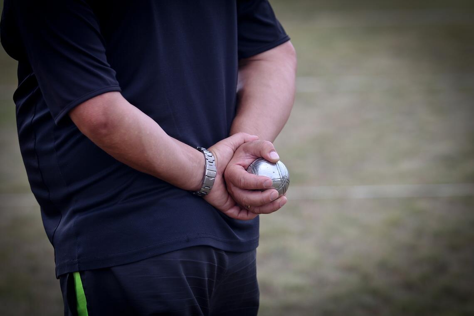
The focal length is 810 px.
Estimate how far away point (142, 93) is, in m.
1.318
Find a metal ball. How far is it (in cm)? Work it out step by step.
Position in the image: (272, 173)
Opposite edges: (253, 161), (289, 184)
Span in pixels = √((289 - 253)² + (184 - 161)²) = 43 px
Actual span ≈ 7.1 cm
Distance from the camera = focal length × actual span / span in pixels = 810 × 7.1 / 43 = 133.7 cm
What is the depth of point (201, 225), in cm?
135.1
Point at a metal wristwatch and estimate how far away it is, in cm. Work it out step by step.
Position in the image: (207, 173)
Opposite edges: (205, 196), (209, 151)
Span in pixels = √((209 - 205)² + (196 - 151)²) = 45 px
Actual span ≈ 7.4 cm
Distance from the camera = focal length × actual span / span in pixels = 810 × 7.4 / 45 = 133.2 cm
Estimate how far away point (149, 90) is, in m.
1.321
